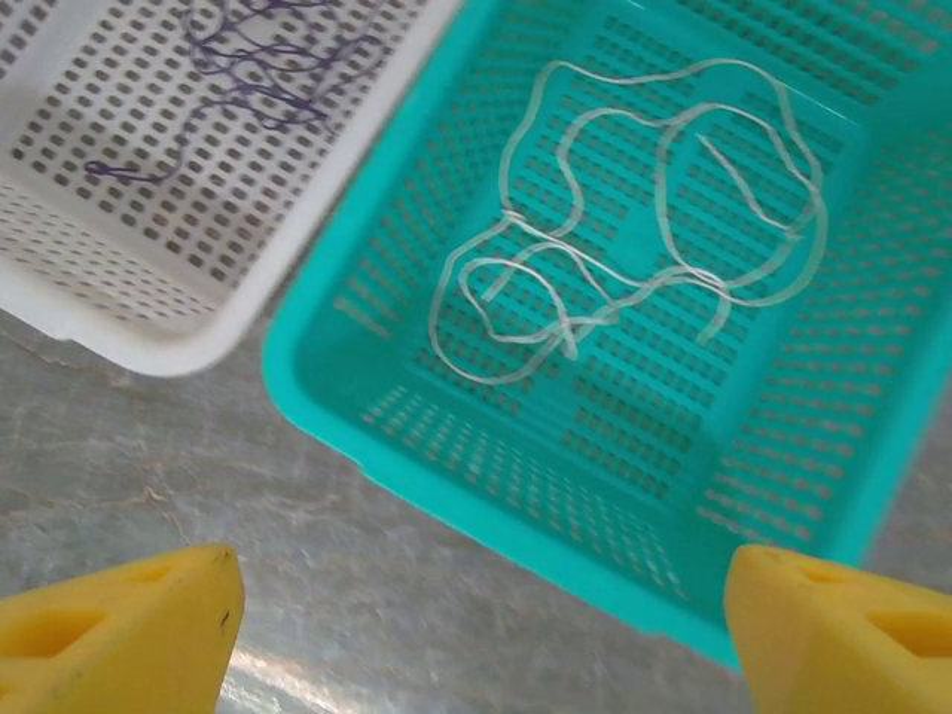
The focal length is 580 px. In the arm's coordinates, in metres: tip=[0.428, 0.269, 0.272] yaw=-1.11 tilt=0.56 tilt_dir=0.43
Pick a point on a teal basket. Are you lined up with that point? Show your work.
Teal basket: at (446, 491)
Where the gripper would land: (477, 472)
Error right in the image: about -0.013 m
Error up in the image: about -0.005 m
Image right, in the arm's axes = (cos(yaw), sin(yaw)) = (cos(-1.11), sin(-1.11)) = (0.445, -0.896)
Image up, in the arm's axes = (-sin(yaw), cos(yaw)) = (0.896, 0.445)
Move = error right * image right + error up * image up = -0.013 * (0.445, -0.896) + (-0.005) * (0.896, 0.445) = (-0.010, 0.009) m
Goal = tip + move = (0.428, 0.269) + (-0.010, 0.009) = (0.418, 0.278) m
Length of the move = sqrt((-0.010)^2 + 0.009^2) = 0.013 m
Lined up (within 0.02 m)? 0.013 < 0.02, so yes
